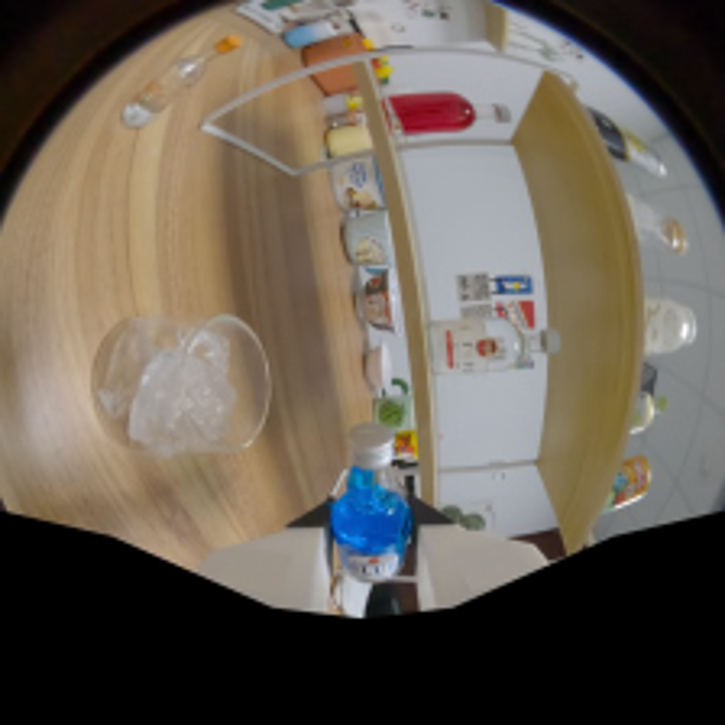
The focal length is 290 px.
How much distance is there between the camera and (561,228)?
0.211 m

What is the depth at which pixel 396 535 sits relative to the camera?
99 mm

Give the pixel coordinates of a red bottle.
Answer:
(432,111)

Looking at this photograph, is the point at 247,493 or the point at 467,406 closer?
the point at 247,493

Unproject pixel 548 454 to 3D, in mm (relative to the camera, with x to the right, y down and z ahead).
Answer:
(260, 127, 318)

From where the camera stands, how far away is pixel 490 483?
2.204 meters

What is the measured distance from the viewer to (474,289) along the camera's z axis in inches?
71.28

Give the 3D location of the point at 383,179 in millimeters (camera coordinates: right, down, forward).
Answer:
(12, -109, 140)

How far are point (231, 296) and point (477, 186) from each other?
2.028 metres

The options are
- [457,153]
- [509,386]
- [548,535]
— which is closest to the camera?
[457,153]

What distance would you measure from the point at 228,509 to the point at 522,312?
207.2 centimetres

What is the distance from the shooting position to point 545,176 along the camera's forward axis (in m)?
0.202

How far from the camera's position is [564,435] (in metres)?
0.267

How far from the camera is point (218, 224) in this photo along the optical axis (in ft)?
0.669

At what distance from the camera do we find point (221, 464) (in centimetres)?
19.7

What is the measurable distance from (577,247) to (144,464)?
0.384 m

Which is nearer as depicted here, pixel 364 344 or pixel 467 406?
pixel 364 344

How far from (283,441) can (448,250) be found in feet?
6.068
